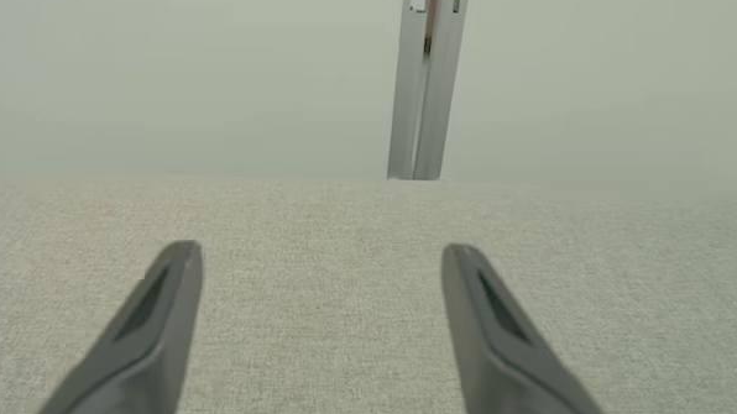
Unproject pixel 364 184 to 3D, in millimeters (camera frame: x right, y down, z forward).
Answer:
(-4, -19, 506)

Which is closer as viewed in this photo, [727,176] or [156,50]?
[156,50]

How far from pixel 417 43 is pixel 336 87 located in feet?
0.38

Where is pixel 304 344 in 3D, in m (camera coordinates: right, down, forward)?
(-0.033, 0.072, 0.313)

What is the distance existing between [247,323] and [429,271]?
122mm

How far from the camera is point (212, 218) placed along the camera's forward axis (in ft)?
1.42

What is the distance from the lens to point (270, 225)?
1.399 ft

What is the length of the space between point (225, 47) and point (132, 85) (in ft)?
0.44

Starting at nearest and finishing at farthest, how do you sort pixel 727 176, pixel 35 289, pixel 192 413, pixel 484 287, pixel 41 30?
pixel 484 287
pixel 192 413
pixel 35 289
pixel 41 30
pixel 727 176

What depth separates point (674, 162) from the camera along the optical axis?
90.7cm

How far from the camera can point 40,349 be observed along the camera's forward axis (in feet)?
0.97

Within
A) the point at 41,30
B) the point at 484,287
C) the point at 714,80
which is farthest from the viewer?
the point at 714,80

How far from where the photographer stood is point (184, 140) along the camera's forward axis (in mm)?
811

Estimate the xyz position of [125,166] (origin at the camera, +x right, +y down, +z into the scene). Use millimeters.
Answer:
(-341, -58, 819)

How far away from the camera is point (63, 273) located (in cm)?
35.5

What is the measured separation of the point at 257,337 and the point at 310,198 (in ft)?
0.59

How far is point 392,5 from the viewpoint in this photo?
76.7 centimetres

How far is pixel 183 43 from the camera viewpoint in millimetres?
755

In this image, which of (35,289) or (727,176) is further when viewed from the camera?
(727,176)

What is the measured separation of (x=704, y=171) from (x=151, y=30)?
79.3 centimetres

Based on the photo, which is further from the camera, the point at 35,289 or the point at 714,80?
the point at 714,80

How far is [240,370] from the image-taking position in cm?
29.2

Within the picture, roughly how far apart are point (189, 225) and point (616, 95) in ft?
2.14
